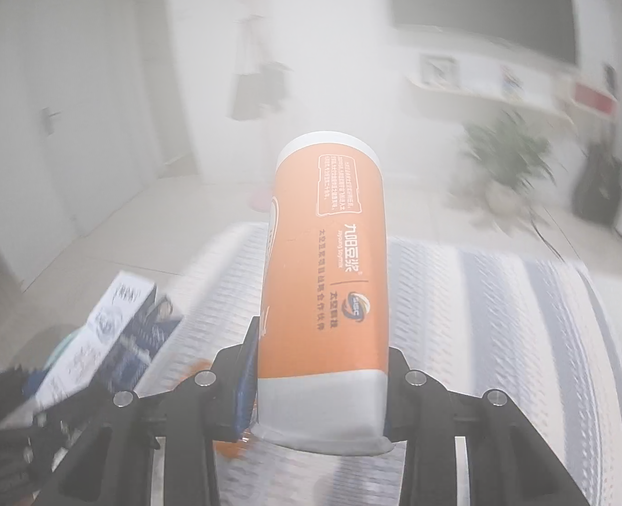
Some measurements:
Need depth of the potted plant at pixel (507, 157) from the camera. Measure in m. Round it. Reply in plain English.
The depth is 1.01 meters.

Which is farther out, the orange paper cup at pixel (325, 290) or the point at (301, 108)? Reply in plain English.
Probably the point at (301, 108).

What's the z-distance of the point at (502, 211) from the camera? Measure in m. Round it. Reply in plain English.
Somewhere near 1.20 meters.

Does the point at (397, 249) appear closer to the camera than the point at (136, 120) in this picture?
yes

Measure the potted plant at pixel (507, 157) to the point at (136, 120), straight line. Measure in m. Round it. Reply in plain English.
roughly 2.74 meters

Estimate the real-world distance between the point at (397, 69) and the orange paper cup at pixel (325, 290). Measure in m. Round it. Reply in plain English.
About 1.53 meters.

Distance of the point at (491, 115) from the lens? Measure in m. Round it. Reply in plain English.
It's about 1.15 meters away.

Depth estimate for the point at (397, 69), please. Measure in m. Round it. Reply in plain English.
The depth is 1.18 meters.

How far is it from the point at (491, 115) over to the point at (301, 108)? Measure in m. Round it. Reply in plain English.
It's about 1.07 meters.

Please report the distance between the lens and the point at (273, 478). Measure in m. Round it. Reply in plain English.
That's 0.19 meters.

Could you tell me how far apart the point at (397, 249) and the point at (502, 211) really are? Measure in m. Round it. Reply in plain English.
Roughly 1.16 meters in a straight line.

